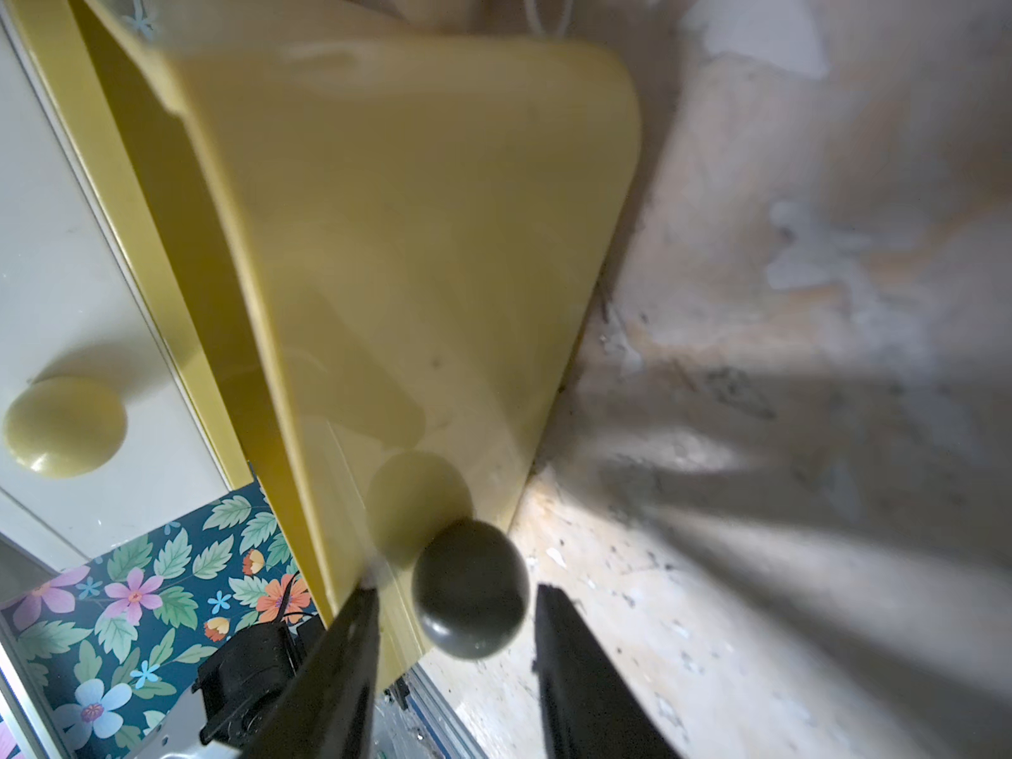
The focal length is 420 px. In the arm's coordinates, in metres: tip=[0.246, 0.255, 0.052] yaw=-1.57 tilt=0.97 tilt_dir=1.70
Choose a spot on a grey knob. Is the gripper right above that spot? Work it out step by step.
Grey knob: pixel (469, 575)
Where the gripper would land: (446, 612)
Error right in the picture ≈ 0.002 m
Error up in the picture ≈ 0.011 m
Picture right, in the arm's axes = (cos(yaw), sin(yaw)) = (cos(-1.57), sin(-1.57)) = (0.001, -1.000)
Picture up, in the arm's axes = (-sin(yaw), cos(yaw)) = (1.000, 0.001)
Move = error right × picture right + error up × picture up = 0.002 × (0.001, -1.000) + 0.011 × (1.000, 0.001) = (0.011, -0.002) m
Target = tip + move = (0.246, 0.255) + (0.011, -0.002) = (0.257, 0.253) m
Length of the move = √(0.011² + (-0.002)²) = 0.011 m
Lined up (within 0.02 m)? 0.011 < 0.02, so yes
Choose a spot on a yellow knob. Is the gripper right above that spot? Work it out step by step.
Yellow knob: pixel (64, 422)
Where the gripper would land: (446, 612)
Error right in the picture ≈ -0.095 m
Error up in the picture ≈ 0.017 m
Picture right, in the arm's axes = (cos(yaw), sin(yaw)) = (cos(-1.57), sin(-1.57)) = (0.001, -1.000)
Picture up, in the arm's axes = (-sin(yaw), cos(yaw)) = (1.000, 0.001)
Move = error right × picture right + error up × picture up = -0.095 × (0.001, -1.000) + 0.017 × (1.000, 0.001) = (0.017, 0.095) m
Target = tip + move = (0.246, 0.255) + (0.017, 0.095) = (0.263, 0.350) m
Length of the move = √(0.017² + 0.095²) = 0.097 m
Lined up (within 0.02 m)? 0.097 ≥ 0.02, so no
